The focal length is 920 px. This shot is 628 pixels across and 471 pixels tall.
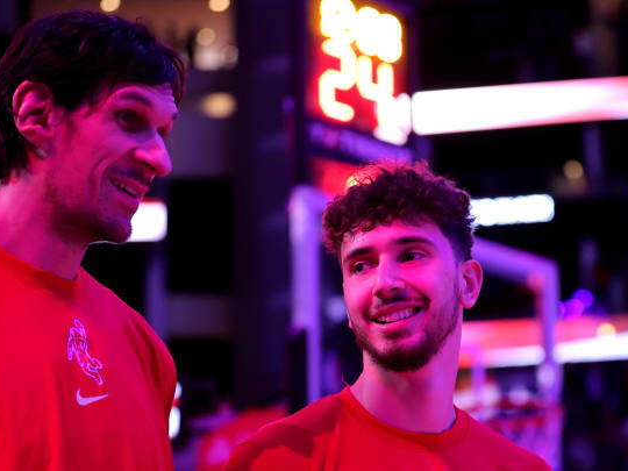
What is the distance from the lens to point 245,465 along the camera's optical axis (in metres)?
2.04

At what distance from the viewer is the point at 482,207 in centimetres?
1503

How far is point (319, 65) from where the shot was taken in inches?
201

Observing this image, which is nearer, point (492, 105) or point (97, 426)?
point (97, 426)

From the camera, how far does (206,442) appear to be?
246 inches

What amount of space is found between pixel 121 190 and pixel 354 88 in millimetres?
3769

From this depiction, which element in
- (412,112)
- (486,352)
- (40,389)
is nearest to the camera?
(40,389)

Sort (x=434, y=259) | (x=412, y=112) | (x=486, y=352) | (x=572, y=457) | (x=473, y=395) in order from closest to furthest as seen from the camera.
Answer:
(x=434, y=259) → (x=412, y=112) → (x=473, y=395) → (x=572, y=457) → (x=486, y=352)

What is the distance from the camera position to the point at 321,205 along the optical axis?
4816 millimetres

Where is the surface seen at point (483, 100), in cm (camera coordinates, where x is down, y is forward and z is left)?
(-193, 1325, -242)

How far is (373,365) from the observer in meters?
2.19

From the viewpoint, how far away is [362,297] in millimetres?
2172

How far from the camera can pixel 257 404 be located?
371 inches

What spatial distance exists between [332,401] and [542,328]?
20.1ft

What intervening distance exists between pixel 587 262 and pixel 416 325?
16.5 meters

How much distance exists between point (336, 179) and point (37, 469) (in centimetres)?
364

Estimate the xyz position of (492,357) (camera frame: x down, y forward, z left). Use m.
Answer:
(2.21, 16.71, -3.22)

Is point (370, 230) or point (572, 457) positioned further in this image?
point (572, 457)

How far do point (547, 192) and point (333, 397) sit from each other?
15.5 meters

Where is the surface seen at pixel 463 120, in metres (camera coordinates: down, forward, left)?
(-1.73, 13.89, -2.24)

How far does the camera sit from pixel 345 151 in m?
5.11

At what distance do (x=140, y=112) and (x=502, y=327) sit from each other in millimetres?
15707

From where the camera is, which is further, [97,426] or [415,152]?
[415,152]
